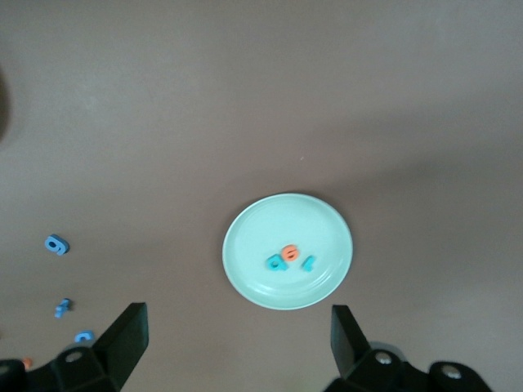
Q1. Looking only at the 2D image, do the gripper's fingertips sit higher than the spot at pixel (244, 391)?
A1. Yes

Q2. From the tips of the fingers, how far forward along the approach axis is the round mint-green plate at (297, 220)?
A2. 327 mm

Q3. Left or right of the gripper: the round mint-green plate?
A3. Right

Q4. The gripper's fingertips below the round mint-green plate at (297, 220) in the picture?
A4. Yes

